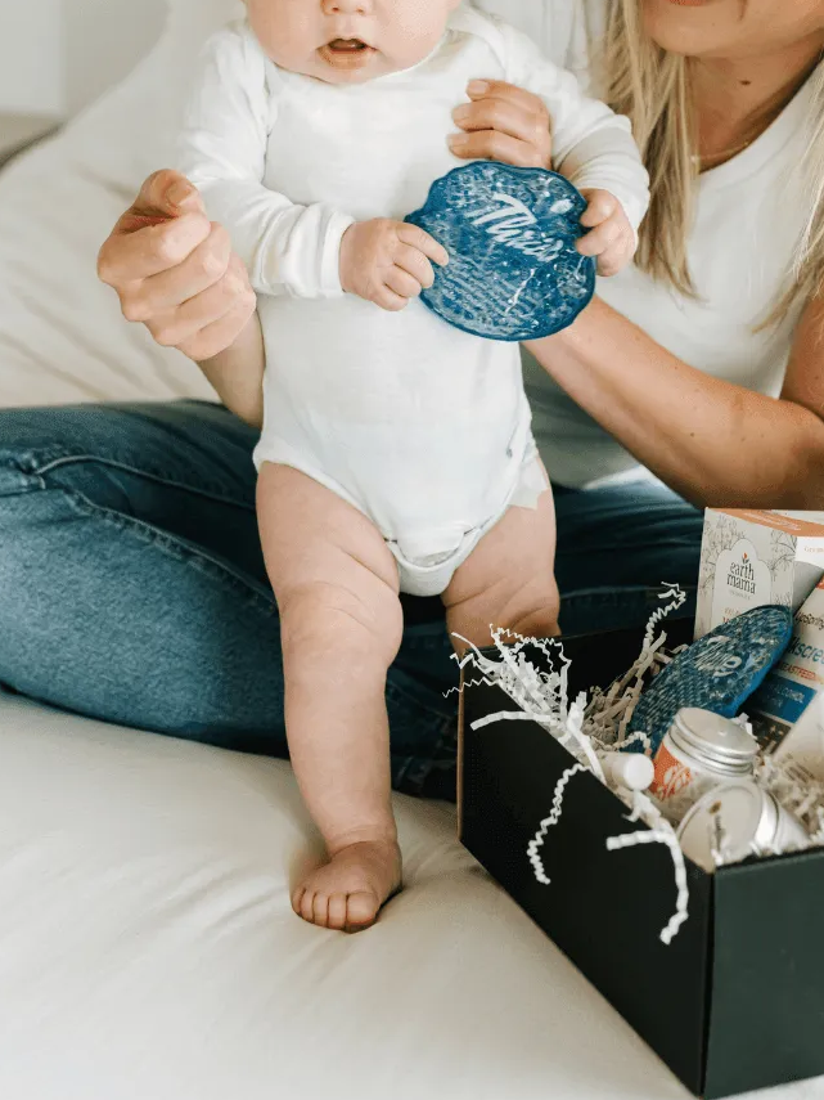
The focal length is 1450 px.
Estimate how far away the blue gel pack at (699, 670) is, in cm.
91.0
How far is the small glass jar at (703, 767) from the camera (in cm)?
81.8
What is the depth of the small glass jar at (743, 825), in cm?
76.4
